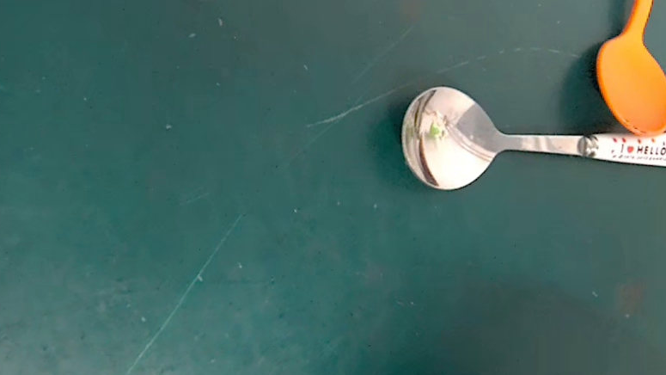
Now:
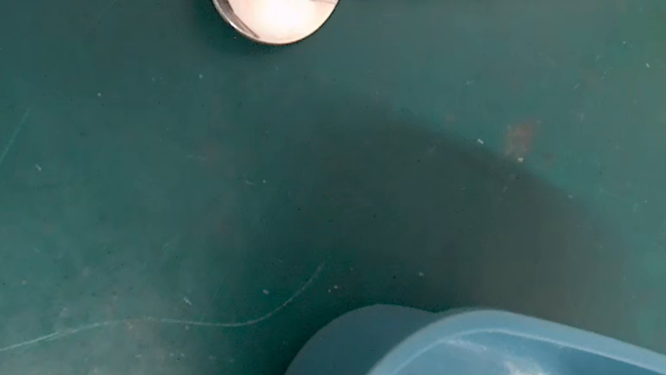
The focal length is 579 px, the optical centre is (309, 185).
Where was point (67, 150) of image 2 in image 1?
[264, 253]
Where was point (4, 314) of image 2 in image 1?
out of view
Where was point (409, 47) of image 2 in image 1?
[545, 203]
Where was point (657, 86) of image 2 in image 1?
out of view
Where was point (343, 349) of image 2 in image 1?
out of view
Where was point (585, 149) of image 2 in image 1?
out of view
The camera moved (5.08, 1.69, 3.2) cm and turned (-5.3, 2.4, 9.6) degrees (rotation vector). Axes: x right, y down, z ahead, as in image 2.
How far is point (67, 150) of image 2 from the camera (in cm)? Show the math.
In image 1: (264, 253)
Lens distortion: small
Corrected for the turn = (264, 253) rotated by (5.3, -2.4, -9.6) degrees = (247, 208)
Parallax in x = 247 - 67 = 180 px
Pixels from centre = 247 - 309 = -62 px
Depth = (focal length * move right - pixels from centre * move ahead) / parallax = (579 * 5.08 - (-62) * 3.2) / 180 = (2941.32 - (-198.4)) / 180 = 3139.72 / 180 = 17.4 cm
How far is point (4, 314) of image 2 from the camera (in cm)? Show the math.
In image 1: out of view, so can't triangulate
Depth ~ 16.9 cm
